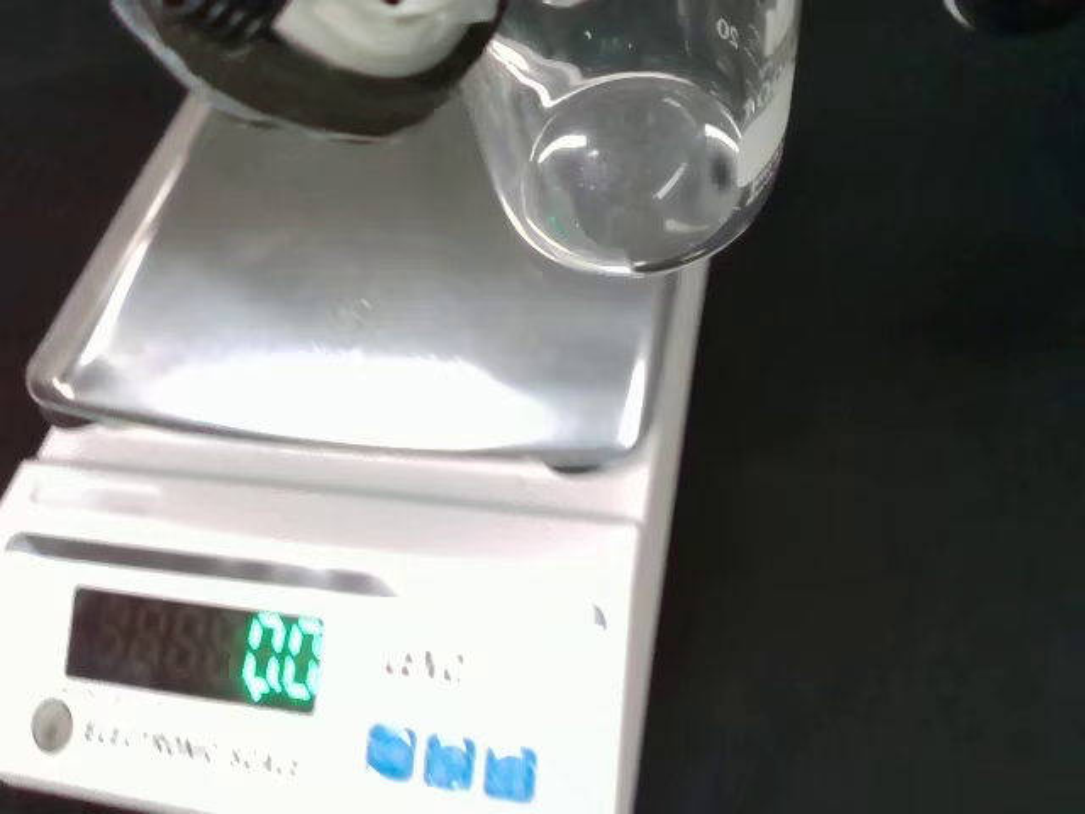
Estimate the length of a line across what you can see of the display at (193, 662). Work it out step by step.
Real size ≈ 2.4 cm
Edges: (189, 694), (202, 605)
Size in pixels = √((202 − 189)² + (694 − 605)²) = 90 px
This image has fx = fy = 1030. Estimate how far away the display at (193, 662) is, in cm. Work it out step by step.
Distance from the camera = focal length × real size / size in pixels = 1030 × 2.4 / 90 = 27.5 cm
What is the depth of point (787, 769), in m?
0.279
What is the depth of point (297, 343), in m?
0.305
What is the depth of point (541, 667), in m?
0.263
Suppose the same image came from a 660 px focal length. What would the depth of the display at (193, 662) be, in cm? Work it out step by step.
Distance from the camera = focal length × real size / size in pixels = 660 × 2.4 / 90 = 17.6 cm
